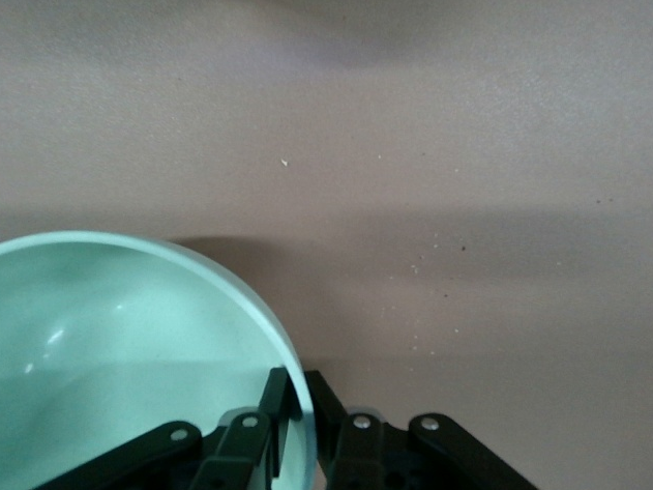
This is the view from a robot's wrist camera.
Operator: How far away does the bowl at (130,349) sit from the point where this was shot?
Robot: approx. 0.171 meters
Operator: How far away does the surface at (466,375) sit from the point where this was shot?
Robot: approx. 0.185 meters
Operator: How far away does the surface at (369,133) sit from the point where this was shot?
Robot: approx. 0.162 meters
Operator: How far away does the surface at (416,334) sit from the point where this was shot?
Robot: approx. 0.181 meters
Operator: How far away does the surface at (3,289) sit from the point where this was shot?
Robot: approx. 0.146 meters
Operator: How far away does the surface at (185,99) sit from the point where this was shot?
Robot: approx. 0.158 meters
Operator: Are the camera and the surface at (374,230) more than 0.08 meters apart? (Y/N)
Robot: Y
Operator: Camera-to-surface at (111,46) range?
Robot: approx. 0.153 meters
